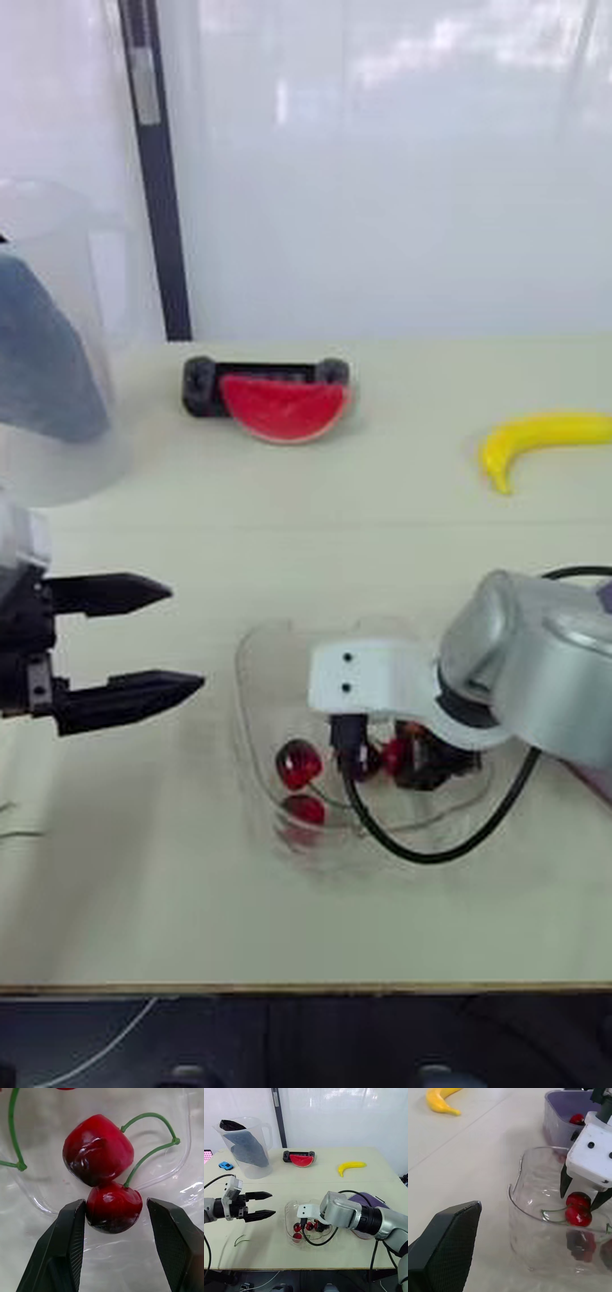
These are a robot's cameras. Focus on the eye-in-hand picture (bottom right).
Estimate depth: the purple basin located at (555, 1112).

0.324 meters

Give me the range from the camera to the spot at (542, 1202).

0.288 meters

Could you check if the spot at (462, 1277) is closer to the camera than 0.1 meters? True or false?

true

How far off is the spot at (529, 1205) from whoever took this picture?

0.284 meters

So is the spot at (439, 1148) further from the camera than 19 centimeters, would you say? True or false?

true

